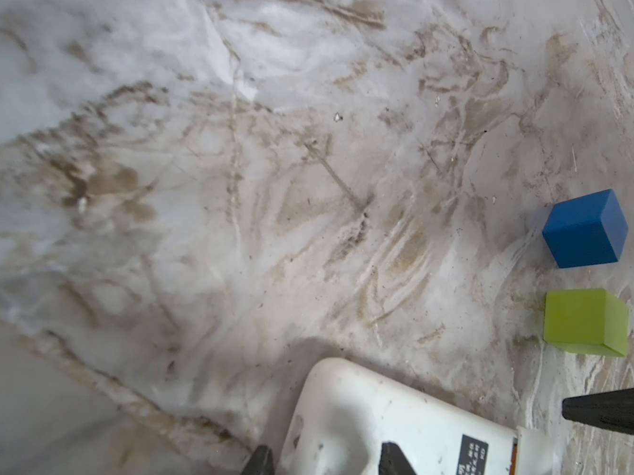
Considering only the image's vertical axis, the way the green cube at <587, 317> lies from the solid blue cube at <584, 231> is down.
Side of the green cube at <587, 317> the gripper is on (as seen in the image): left
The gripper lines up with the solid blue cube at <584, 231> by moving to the right.
